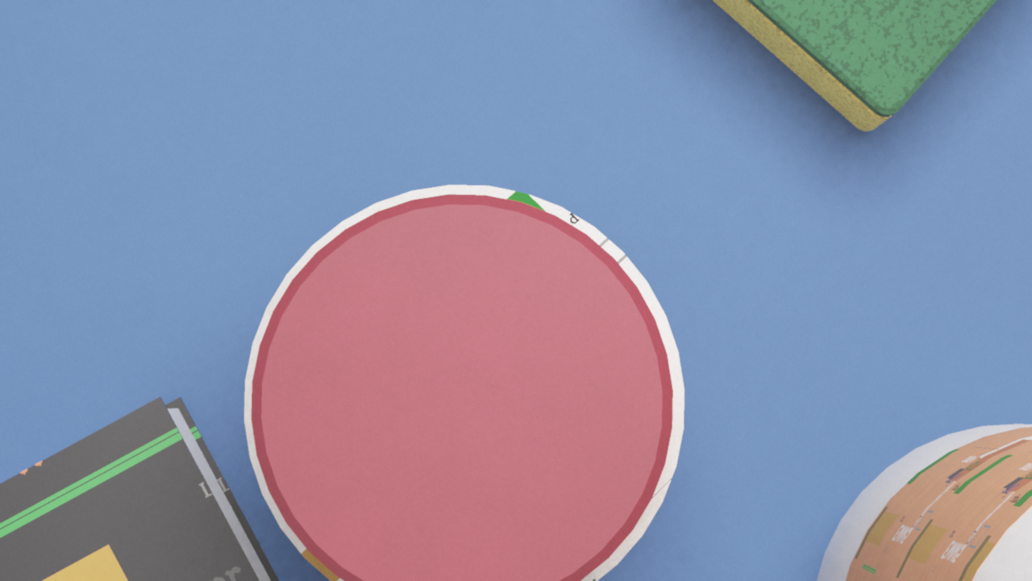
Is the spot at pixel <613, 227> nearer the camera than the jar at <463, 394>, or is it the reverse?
jar at <463, 394>
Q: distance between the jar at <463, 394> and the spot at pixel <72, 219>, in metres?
0.140
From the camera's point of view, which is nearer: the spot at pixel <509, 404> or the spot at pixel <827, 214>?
spot at pixel <509, 404>
